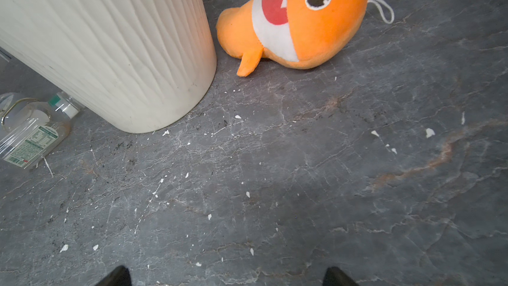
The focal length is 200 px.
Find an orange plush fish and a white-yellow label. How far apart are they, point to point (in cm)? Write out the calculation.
Orange plush fish: at (296, 24), depth ≈ 20.7 cm
White-yellow label: at (41, 138), depth ≈ 32.9 cm
Offset across the image ≈ 39.4 cm
Depth offset = 32.9 − 20.7 = 12.2 cm
Straight-line distance = √(offset across the image² + depth offset²) = √(39.4² + 12.2²) = 41.2 cm
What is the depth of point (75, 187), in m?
0.30
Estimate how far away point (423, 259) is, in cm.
16.4
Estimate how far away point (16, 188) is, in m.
0.34
